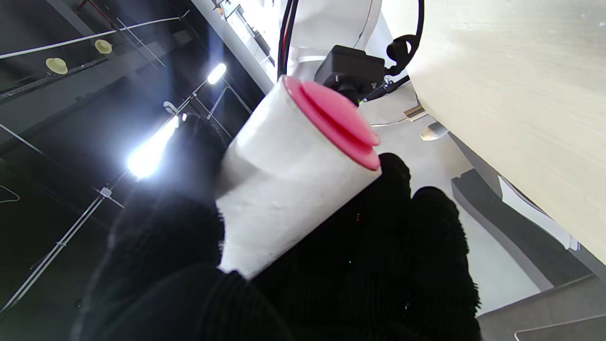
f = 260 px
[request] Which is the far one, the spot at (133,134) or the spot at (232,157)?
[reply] The spot at (133,134)
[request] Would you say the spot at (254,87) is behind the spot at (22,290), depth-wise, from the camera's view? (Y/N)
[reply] Y
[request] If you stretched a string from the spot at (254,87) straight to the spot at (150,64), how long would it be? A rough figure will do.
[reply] 2.7 meters
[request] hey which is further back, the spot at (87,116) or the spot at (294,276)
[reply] The spot at (87,116)
